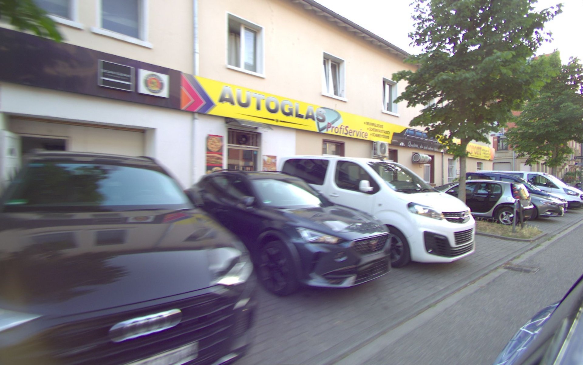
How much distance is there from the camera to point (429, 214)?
15.8 ft

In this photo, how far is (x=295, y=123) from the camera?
11.1 meters

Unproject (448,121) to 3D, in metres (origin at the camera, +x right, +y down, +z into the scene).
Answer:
(5.09, -1.76, 9.55)

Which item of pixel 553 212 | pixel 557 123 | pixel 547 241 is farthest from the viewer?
pixel 557 123

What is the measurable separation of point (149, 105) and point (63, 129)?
2073mm

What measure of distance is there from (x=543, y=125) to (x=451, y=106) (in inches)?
559

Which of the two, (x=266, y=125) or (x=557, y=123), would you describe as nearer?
(x=266, y=125)

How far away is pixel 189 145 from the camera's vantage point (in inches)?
343

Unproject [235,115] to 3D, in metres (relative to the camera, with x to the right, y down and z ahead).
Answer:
(-1.64, -1.92, 9.53)

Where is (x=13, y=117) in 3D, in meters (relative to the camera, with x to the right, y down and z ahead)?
(-6.12, -1.32, 6.74)

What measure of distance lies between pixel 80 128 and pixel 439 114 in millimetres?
10362

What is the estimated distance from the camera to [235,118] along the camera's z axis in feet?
29.6

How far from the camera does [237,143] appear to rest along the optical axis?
32.9ft

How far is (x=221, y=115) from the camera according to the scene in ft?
30.7

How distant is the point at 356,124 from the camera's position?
44.0 ft

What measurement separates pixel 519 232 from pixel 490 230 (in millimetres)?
650

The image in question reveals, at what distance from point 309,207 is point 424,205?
76.7 inches

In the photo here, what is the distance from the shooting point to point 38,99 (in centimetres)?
654

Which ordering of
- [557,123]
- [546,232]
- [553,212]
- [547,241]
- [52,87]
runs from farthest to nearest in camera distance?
1. [557,123]
2. [553,212]
3. [546,232]
4. [547,241]
5. [52,87]

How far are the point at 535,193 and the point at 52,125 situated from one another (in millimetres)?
16067

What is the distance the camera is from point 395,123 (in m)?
15.5

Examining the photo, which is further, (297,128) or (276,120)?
(297,128)

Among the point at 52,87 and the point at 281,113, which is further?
the point at 281,113
